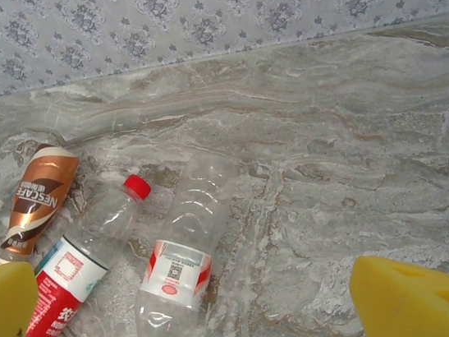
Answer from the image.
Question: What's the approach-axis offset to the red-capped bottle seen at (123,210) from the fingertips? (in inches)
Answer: Estimated 9.8 inches.

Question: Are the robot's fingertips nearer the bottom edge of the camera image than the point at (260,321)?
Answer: No.

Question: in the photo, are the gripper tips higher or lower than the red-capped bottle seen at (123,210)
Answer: The gripper tips are lower in the photo.

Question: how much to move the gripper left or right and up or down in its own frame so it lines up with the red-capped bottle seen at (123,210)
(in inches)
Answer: It's 3.1 inches left and 6.1 inches down in the gripper's frame.

